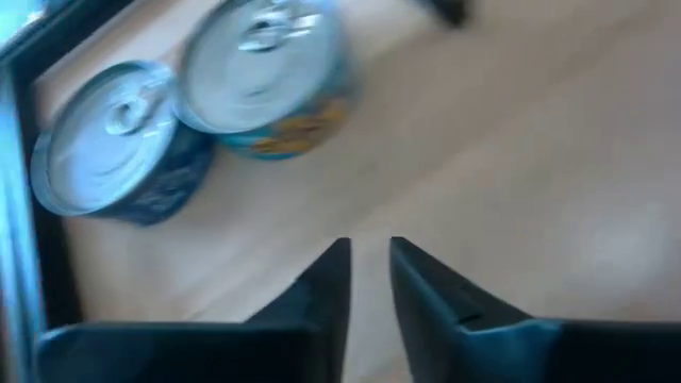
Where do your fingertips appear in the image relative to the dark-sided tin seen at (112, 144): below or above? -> The fingertips appear below the dark-sided tin seen at (112, 144) in the image.
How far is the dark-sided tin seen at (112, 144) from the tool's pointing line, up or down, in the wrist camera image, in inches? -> I'd say 0.8 in up.
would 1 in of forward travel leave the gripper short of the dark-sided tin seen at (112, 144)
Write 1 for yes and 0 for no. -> 1
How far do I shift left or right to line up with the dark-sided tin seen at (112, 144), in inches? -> Approximately 4.9 in left.
